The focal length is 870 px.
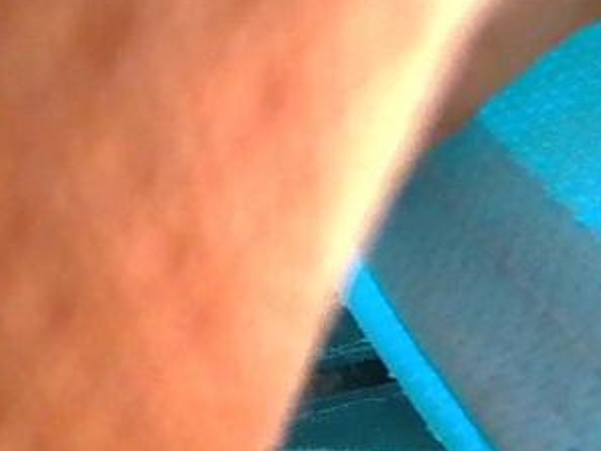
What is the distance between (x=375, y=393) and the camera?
185mm

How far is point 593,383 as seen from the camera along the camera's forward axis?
103 millimetres

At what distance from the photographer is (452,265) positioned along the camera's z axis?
108 mm

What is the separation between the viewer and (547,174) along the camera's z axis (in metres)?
0.109

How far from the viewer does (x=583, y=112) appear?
0.110 meters

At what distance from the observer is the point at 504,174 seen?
0.359ft
